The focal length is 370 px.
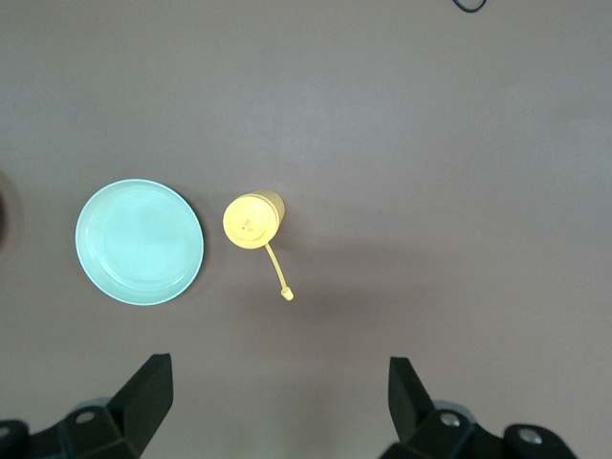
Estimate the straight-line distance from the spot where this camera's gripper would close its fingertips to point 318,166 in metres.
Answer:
0.45

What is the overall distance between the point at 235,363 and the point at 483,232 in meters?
0.46

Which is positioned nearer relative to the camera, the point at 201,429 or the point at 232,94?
the point at 232,94

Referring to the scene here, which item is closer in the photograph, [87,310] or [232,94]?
[232,94]

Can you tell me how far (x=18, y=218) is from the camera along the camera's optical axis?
1.933 feet

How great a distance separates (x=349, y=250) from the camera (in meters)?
0.60

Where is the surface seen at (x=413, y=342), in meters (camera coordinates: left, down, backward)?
(-0.176, 0.187, -0.618)

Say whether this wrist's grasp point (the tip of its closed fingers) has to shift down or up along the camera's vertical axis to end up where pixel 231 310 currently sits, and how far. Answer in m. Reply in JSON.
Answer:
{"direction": "down", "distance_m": 0.071}

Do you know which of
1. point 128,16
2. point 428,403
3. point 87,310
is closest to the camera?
point 428,403

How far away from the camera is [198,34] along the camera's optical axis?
55.2 cm

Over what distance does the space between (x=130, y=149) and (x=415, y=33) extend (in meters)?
0.47

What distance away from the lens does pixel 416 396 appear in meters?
0.12

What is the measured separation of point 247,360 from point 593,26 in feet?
2.46

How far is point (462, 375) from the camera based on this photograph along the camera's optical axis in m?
0.63

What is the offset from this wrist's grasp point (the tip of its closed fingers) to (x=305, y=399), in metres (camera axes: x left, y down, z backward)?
(-0.006, 0.228, -0.468)

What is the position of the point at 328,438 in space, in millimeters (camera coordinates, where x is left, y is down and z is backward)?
(-35, 362, -642)

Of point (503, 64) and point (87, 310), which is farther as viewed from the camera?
point (87, 310)

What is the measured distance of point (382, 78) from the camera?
0.56 m

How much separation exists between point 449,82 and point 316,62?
20.7 centimetres

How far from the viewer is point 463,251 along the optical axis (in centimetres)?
59.7

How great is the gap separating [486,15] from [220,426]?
79.0 centimetres

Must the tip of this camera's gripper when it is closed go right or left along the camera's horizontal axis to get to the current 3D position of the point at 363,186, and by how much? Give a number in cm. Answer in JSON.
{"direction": "right", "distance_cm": 9.8}

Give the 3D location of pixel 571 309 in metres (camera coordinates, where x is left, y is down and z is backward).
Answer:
(-0.439, 0.130, -0.611)

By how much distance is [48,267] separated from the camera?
60.0 cm

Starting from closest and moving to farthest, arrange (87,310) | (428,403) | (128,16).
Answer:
1. (428,403)
2. (128,16)
3. (87,310)

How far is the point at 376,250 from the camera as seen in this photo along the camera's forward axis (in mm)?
596

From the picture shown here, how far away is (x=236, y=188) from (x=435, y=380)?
462 mm
